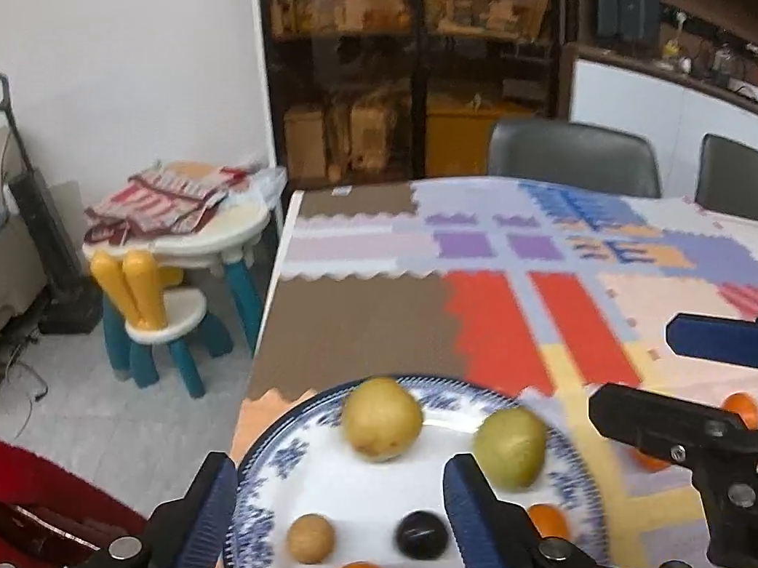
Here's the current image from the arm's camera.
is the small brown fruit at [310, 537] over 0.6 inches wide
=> yes
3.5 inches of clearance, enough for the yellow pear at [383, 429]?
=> yes
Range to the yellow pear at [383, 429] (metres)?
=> Depth: 0.250 metres.
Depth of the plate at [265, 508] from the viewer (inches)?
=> Approximately 9.5 inches.
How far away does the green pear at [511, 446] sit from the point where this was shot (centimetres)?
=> The depth is 22.7 centimetres.
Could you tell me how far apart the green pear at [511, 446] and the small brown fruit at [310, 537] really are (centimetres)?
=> About 11.7 centimetres, straight-line.
